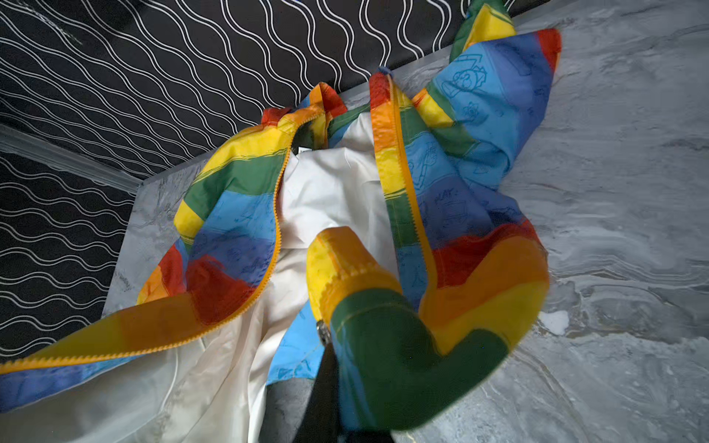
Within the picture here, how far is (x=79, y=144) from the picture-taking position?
56.9cm

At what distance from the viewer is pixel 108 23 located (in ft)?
1.133

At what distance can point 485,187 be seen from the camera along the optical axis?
0.227 meters

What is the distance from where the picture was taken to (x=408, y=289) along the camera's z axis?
0.240 metres

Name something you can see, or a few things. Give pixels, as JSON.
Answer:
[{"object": "small metal zipper slider", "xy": [323, 331]}]

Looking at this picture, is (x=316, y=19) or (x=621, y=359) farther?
(x=316, y=19)

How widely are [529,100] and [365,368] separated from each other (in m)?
0.272

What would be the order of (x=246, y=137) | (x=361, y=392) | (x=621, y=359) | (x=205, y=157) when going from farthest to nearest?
(x=205, y=157) → (x=246, y=137) → (x=621, y=359) → (x=361, y=392)

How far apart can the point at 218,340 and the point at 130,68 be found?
436 mm

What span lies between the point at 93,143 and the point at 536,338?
2.798 feet

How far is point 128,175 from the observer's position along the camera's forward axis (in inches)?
26.86

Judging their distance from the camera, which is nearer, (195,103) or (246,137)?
(246,137)

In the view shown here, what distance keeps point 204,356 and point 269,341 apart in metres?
0.065

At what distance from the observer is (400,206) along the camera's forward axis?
26.8 centimetres

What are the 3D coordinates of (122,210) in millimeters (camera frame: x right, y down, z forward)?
(-605, -14, 685)

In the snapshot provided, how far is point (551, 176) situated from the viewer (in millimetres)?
238

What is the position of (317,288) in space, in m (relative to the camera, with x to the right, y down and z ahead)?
(-0.010, 0.028, 0.102)

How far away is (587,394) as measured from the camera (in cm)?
18.6
